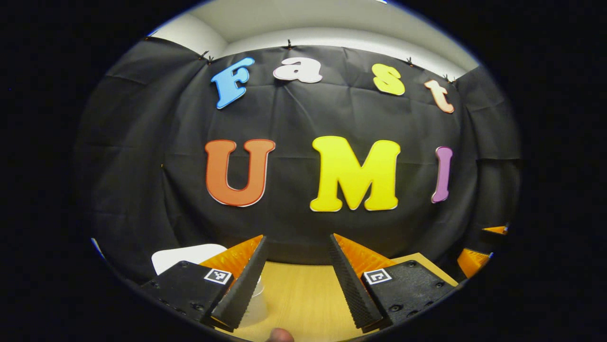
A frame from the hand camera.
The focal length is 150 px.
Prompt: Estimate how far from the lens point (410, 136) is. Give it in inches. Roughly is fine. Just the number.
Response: 19

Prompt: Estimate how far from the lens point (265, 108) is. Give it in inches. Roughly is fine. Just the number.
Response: 22

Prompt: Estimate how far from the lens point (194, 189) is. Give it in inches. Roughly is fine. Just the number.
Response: 22

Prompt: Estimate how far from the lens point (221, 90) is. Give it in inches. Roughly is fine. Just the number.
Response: 22

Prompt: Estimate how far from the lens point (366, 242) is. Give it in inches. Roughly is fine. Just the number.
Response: 20

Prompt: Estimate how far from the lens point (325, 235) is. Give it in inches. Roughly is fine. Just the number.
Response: 21

